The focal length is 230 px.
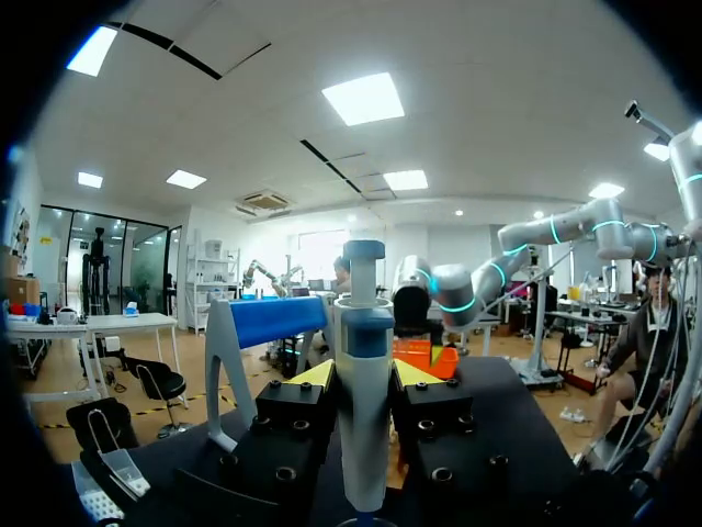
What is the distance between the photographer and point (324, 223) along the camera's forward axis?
5481mm

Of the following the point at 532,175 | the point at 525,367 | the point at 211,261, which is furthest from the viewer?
the point at 211,261

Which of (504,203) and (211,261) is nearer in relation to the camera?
(504,203)

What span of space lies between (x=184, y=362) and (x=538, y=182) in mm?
5654

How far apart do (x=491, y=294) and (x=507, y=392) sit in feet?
0.956

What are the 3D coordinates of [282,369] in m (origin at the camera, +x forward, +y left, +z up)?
(2.433, 0.925, -1.093)

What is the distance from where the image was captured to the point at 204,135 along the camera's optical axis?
1.795 meters

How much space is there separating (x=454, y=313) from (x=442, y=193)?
3.766 m

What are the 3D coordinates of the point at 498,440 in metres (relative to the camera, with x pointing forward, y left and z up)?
(0.308, -0.264, -0.322)

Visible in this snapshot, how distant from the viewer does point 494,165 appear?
255.9cm

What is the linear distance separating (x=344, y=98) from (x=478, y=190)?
286.9 cm

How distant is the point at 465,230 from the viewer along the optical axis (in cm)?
516.9

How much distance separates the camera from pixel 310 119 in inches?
74.52

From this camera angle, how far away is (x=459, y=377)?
656 mm

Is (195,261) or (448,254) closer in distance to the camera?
(195,261)

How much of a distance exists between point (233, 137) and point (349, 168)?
5.378 feet

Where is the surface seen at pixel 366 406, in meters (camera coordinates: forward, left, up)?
(0.091, -0.002, -0.058)

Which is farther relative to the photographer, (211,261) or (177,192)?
(211,261)

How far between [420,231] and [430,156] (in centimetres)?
294.2

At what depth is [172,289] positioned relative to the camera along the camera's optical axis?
14.145 ft

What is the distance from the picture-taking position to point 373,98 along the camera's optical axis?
5.100 ft

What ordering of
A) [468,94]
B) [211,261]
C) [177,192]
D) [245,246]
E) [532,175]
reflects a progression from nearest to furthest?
1. [468,94]
2. [532,175]
3. [177,192]
4. [211,261]
5. [245,246]

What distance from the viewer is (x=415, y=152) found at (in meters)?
2.523
